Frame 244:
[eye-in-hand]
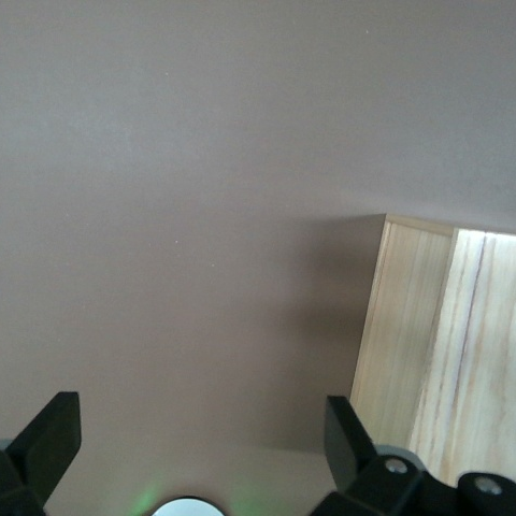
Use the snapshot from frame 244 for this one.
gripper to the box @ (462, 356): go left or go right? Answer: Right
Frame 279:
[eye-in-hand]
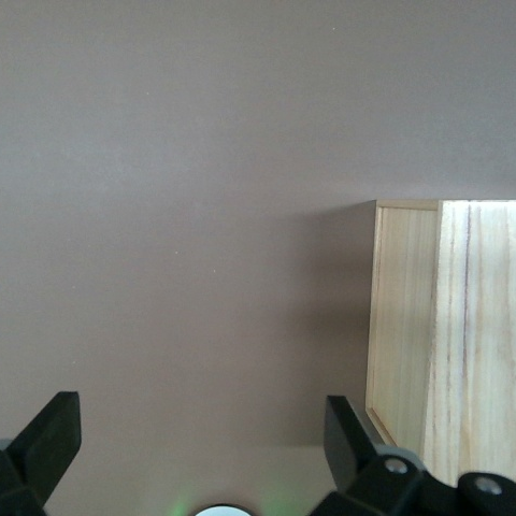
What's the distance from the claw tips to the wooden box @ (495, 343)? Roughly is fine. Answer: ~16 inches
